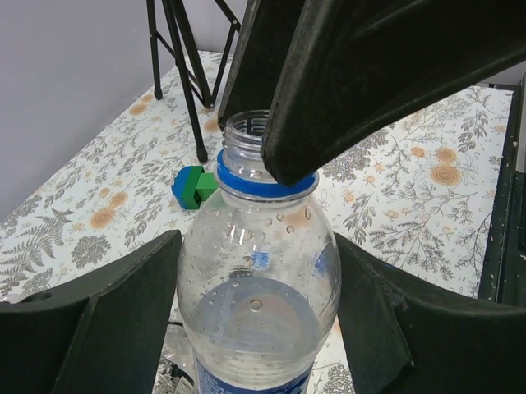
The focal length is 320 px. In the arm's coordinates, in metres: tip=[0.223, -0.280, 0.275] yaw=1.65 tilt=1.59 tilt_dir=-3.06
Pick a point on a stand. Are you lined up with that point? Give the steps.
Stand: at (187, 82)
Spot straight below the gripper: (253, 238)
Error right in the image ≈ -0.130 m
Error up in the image ≈ 0.381 m
Image right, in the arm's axes = (cos(yaw), sin(yaw)) = (cos(1.65), sin(1.65)) = (-0.079, 0.997)
Image up, in the arm's axes = (-sin(yaw), cos(yaw)) = (-0.997, -0.079)
Move = error right · image right + error up · image up = -0.130 · (-0.079, 0.997) + 0.381 · (-0.997, -0.079) = (-0.370, -0.160) m
Target = tip + move = (0.223, -0.280) + (-0.370, -0.160) = (-0.147, -0.440) m
Distance to move = √((-0.370)² + (-0.160)²) = 0.403 m
Lined up (within 0.02 m)? 0.403 ≥ 0.02, so no
